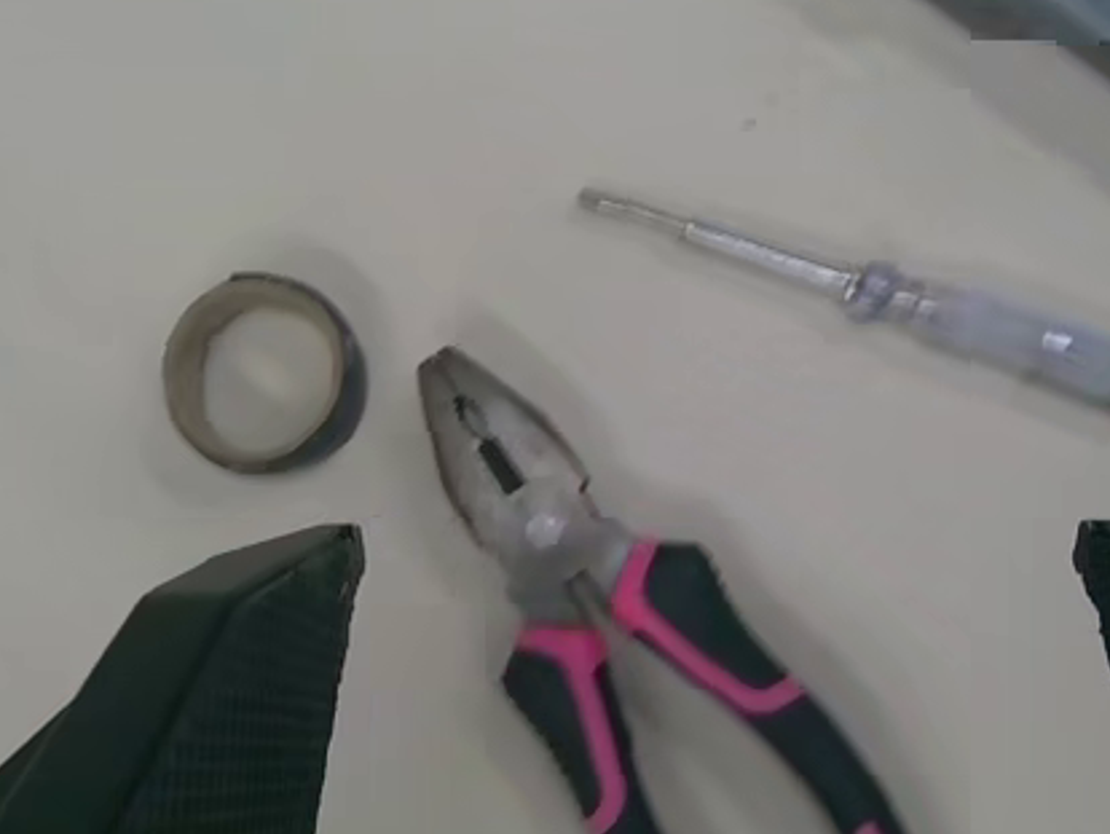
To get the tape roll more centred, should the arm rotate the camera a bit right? No
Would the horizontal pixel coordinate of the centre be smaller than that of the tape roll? No
